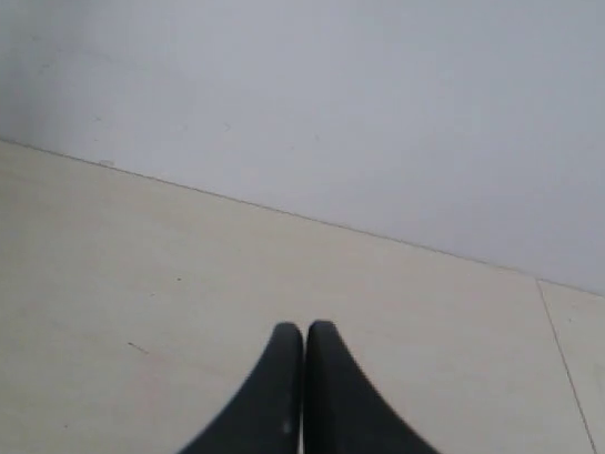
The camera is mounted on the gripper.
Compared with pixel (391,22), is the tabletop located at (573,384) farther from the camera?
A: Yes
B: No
A
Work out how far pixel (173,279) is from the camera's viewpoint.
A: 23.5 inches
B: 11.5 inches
A
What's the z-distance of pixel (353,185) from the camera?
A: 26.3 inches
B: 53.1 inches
A
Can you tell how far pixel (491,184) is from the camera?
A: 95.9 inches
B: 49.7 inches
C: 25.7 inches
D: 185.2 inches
C
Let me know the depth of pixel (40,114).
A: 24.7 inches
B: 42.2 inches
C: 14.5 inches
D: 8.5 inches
A
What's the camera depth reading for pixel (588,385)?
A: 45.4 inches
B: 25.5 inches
B
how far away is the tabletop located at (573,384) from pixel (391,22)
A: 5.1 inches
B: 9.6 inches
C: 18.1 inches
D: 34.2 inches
C
